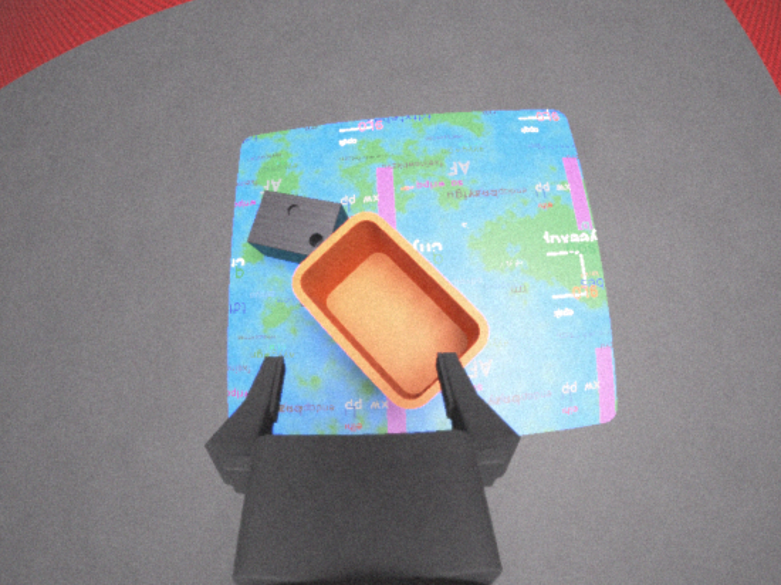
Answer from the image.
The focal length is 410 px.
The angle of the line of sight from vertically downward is 12°.
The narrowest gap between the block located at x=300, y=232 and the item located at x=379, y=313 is 0.5 cm.
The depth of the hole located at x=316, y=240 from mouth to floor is 1.9 cm.
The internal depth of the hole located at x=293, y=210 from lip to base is 0.5 cm.
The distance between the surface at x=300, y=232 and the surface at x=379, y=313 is 9.6 cm.
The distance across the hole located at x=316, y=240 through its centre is 1.2 cm.
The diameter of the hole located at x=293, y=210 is 1.1 cm.
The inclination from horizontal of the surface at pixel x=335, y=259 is 90°.
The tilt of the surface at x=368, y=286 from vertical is 90°.
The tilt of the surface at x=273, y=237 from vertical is 89°.
